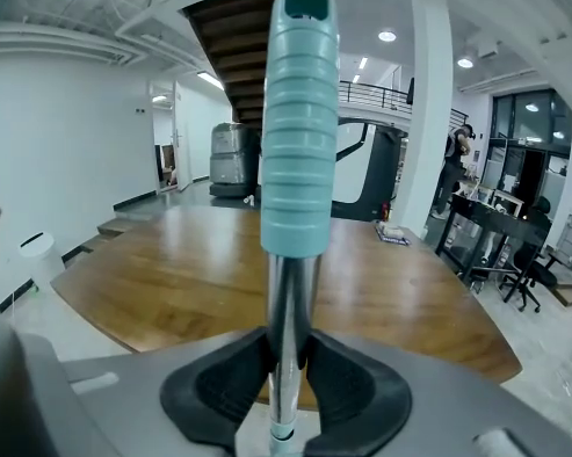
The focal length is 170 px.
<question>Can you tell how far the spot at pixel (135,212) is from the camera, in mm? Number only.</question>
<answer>1974</answer>
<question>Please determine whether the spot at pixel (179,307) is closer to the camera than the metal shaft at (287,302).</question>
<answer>No</answer>
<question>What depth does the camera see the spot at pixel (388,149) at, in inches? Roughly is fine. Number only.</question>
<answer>55</answer>
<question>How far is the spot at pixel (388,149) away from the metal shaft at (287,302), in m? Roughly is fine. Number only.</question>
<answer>1.77</answer>
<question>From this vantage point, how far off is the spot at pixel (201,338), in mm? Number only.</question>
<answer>205</answer>
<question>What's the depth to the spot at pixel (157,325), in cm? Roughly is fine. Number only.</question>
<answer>21</answer>
